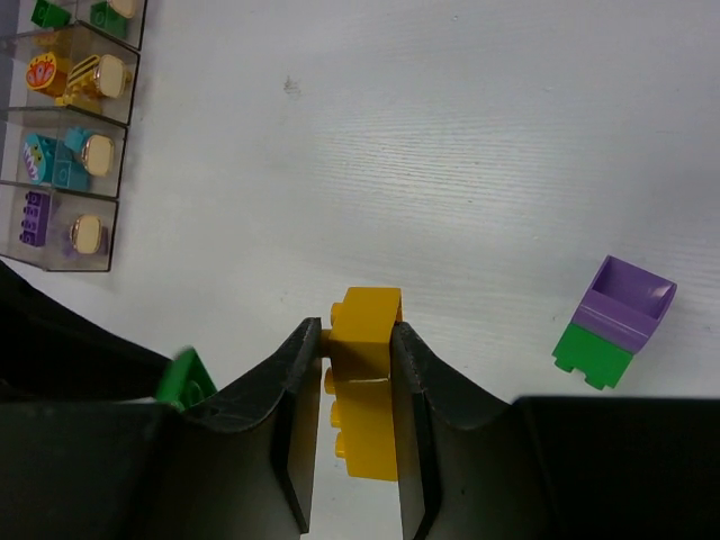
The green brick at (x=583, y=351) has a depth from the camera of 21.4 cm.
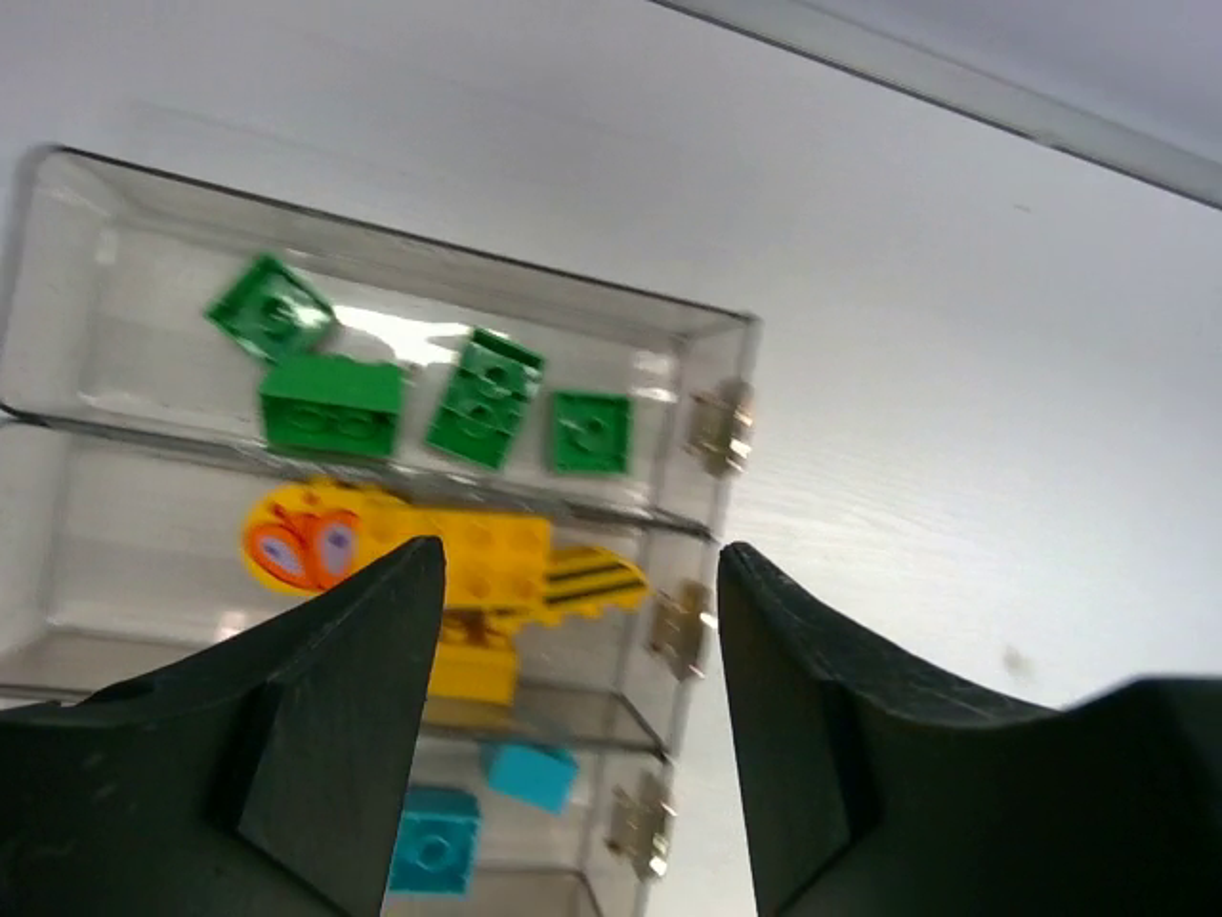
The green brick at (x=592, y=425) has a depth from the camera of 29.5 cm.
